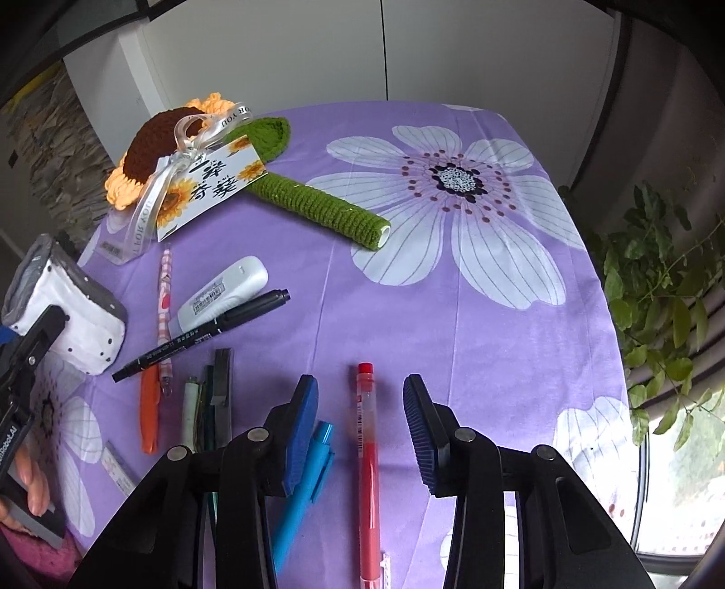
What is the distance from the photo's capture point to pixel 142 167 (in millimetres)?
217

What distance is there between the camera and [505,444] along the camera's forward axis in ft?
0.383

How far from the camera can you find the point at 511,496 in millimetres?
103

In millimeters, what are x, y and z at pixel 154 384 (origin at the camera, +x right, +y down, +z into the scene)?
(-130, 47, 137)

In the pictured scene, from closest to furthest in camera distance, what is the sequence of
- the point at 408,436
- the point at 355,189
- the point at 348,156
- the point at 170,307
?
the point at 408,436 → the point at 170,307 → the point at 355,189 → the point at 348,156

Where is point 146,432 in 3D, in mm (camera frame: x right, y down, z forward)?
(-129, 74, 120)

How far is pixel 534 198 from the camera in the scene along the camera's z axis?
201 millimetres

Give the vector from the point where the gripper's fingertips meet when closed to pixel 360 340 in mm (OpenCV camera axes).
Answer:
(-1, -20, 23)

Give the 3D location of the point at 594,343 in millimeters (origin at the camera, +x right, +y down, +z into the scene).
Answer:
(154, 22, 135)

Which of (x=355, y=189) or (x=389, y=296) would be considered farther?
(x=355, y=189)

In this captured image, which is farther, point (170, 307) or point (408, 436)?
point (170, 307)

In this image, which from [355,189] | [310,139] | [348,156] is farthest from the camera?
[310,139]

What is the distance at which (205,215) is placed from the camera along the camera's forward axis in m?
0.220

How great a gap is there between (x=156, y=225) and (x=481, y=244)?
0.272 m

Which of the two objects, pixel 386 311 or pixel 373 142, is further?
pixel 373 142

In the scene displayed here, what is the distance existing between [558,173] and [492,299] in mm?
709

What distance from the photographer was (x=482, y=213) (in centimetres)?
19.4

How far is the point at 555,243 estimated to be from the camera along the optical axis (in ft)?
0.577

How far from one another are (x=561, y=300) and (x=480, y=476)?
151 millimetres

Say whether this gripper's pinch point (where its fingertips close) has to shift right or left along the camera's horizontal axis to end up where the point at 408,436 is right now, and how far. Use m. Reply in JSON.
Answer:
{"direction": "right", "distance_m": 0.022}

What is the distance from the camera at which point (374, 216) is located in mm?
171

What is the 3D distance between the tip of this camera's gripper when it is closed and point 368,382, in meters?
0.005

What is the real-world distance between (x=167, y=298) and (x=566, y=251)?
0.308m

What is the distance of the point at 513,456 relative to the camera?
0.066 metres

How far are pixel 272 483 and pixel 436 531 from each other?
92 mm

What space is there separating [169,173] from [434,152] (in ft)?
0.822

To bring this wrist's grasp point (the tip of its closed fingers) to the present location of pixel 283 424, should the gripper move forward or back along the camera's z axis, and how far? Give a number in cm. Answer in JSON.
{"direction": "back", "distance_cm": 4.8}
